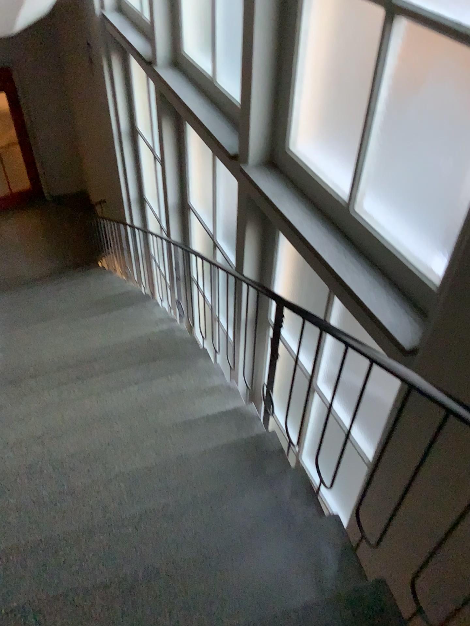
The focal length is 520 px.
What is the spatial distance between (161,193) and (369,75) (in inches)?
120

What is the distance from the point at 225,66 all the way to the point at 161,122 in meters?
1.05

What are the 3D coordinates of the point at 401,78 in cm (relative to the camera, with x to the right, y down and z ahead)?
(62, -84, 192)

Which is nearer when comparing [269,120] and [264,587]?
[264,587]

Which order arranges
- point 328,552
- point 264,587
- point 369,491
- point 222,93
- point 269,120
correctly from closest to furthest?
point 264,587 < point 328,552 < point 369,491 < point 269,120 < point 222,93

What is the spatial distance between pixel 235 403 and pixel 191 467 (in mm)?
682

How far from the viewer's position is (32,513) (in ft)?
7.60

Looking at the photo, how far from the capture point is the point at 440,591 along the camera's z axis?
2027 mm

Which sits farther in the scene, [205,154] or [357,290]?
[205,154]

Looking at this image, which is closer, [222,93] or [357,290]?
[357,290]

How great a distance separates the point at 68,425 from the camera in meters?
3.19

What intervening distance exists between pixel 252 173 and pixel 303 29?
0.77 meters

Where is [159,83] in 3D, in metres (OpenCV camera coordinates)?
(-0.59, -1.76, 4.10)

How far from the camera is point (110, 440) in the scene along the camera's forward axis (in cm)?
293

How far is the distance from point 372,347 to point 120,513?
1306 millimetres

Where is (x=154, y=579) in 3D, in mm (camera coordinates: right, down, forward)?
(-285, 977, 1854)

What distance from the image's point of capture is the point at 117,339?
4.69 m

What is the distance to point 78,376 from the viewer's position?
3.96 metres

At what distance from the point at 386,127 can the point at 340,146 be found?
34 cm

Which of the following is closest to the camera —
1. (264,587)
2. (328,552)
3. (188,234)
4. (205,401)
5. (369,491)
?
(264,587)

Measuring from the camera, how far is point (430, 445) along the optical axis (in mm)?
1834

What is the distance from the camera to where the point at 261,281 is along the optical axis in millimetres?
3383

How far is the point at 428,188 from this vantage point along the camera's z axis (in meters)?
1.89
